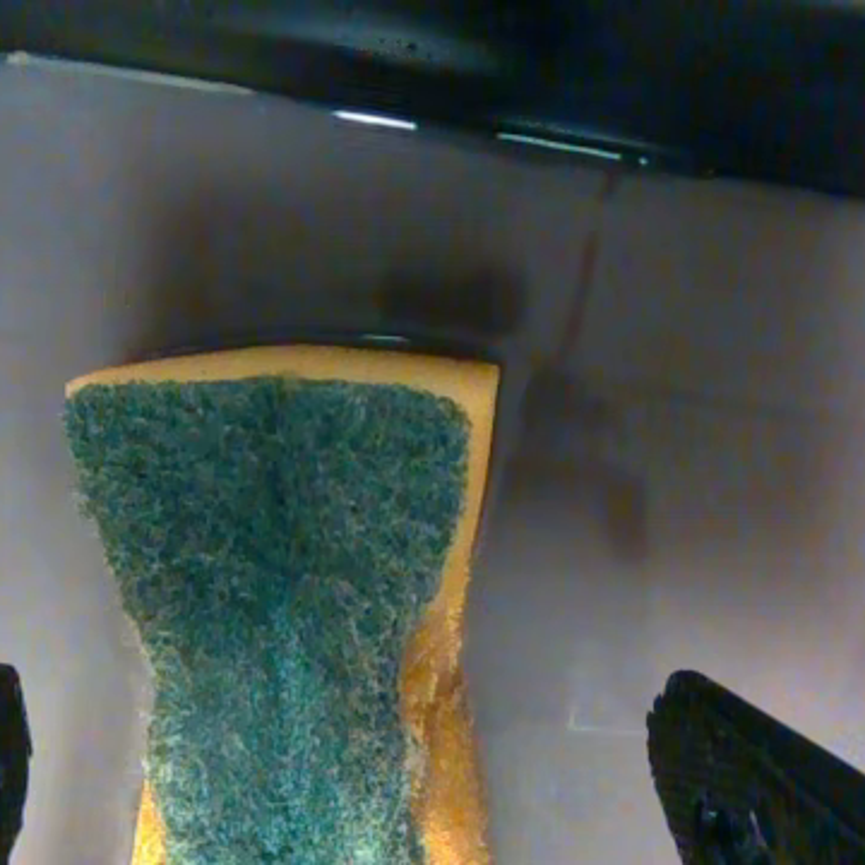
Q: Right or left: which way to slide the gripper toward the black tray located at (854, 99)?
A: right
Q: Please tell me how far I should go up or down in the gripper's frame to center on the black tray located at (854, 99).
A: up 6.8 cm
